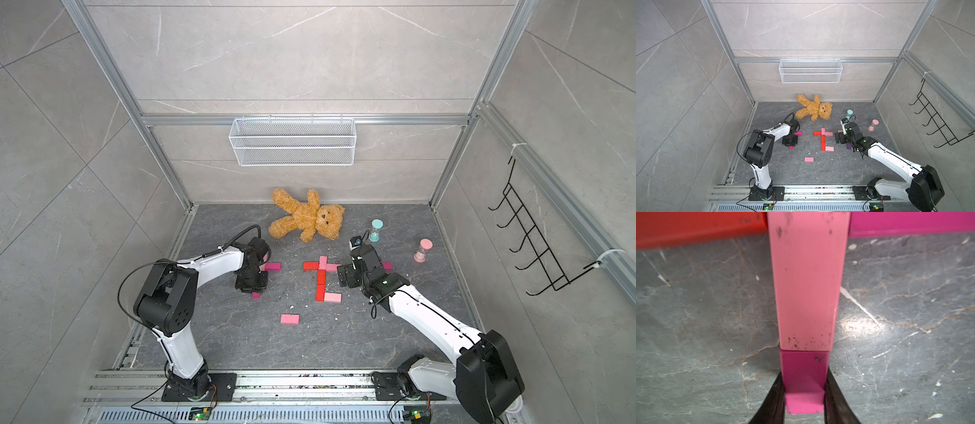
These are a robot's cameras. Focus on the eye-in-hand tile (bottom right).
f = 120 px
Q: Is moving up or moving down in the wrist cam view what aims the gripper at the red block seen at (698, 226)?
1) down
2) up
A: 2) up
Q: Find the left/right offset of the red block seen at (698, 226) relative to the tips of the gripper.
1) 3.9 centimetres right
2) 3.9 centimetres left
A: 2) 3.9 centimetres left
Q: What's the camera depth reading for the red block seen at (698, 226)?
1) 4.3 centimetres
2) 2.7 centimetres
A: 1) 4.3 centimetres
